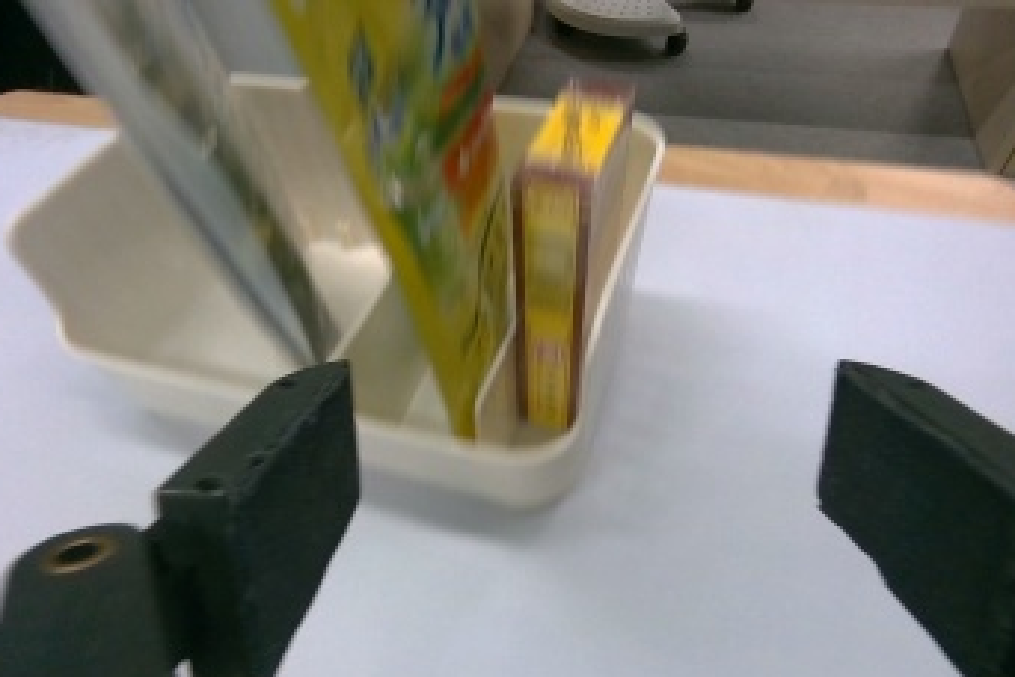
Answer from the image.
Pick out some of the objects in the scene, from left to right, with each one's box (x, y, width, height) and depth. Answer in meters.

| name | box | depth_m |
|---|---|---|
| white plastic bin | [9, 80, 656, 428] | 0.294 |
| yellow snack bag | [270, 0, 243, 439] | 0.156 |

